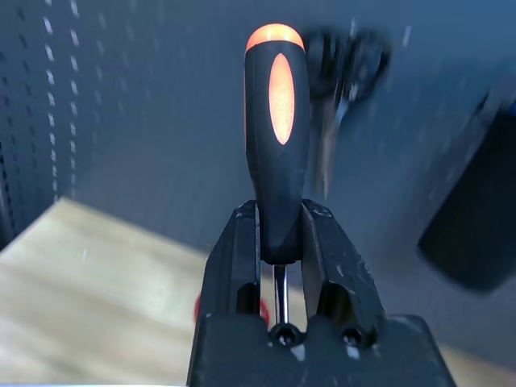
> What's the real length of the screwdriver handle, longest dimension? (Unit: mm) Number only.
90
> Report the depth value at the pegboard. (Unit: mm) Number only.
303
> For a two-finger grasp, how wide is the screwdriver handle? (Unit: mm) Number only.
23
